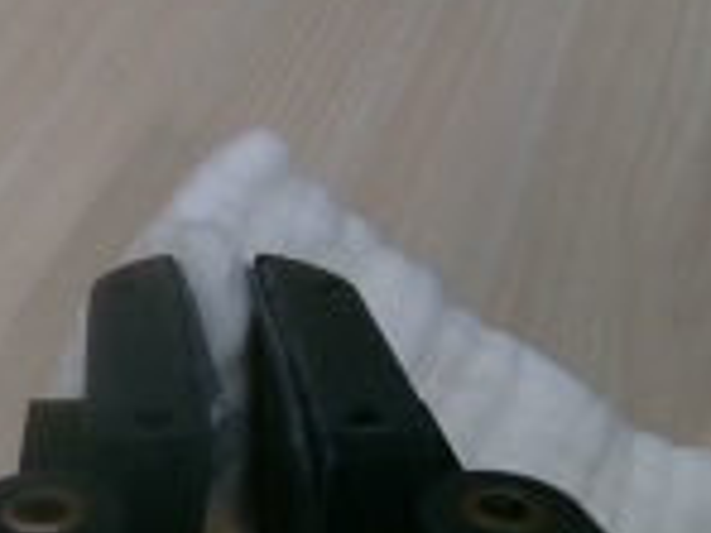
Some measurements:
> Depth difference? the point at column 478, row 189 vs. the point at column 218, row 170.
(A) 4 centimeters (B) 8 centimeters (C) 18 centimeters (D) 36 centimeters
A
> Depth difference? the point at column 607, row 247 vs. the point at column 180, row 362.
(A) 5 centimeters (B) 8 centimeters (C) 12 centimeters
C
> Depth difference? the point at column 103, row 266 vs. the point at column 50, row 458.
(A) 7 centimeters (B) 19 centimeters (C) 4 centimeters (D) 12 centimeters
A
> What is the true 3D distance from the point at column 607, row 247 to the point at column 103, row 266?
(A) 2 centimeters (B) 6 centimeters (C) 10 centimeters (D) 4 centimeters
C
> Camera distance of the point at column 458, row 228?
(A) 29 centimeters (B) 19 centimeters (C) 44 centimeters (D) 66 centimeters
B
